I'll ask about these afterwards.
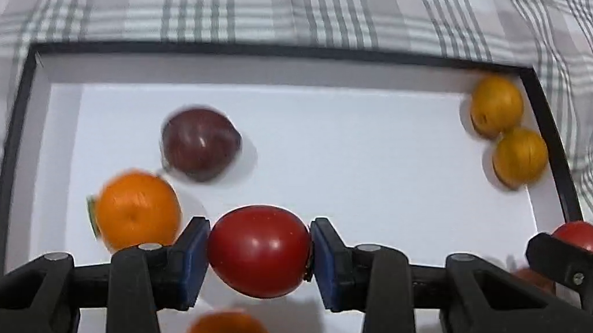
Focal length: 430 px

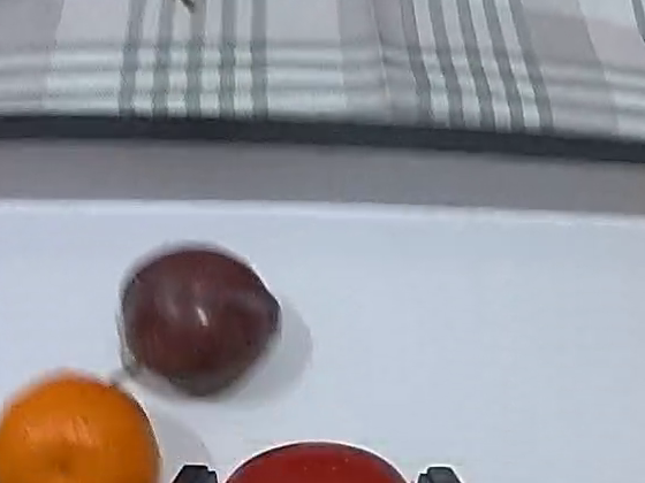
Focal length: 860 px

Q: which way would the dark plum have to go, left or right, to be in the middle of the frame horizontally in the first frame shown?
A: Right
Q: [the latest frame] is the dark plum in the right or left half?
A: Left
